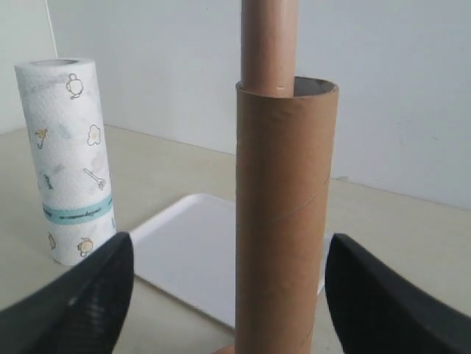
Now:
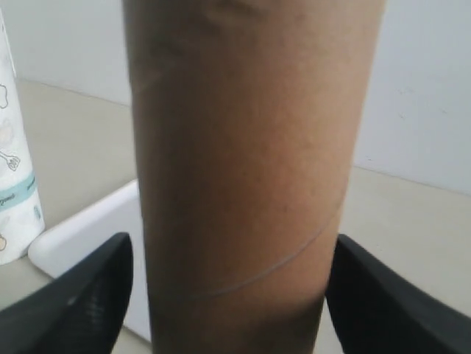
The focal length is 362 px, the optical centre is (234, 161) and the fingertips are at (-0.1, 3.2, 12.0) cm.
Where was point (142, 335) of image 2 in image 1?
[193, 305]
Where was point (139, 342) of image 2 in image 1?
[188, 310]
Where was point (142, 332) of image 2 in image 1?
[192, 303]
